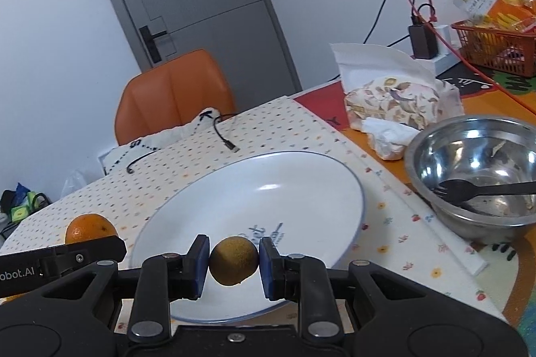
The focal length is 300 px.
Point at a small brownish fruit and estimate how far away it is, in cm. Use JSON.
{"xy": [234, 260], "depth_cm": 11.8}
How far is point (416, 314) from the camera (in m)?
0.055
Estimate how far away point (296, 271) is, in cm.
9.7
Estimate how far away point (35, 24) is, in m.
1.385
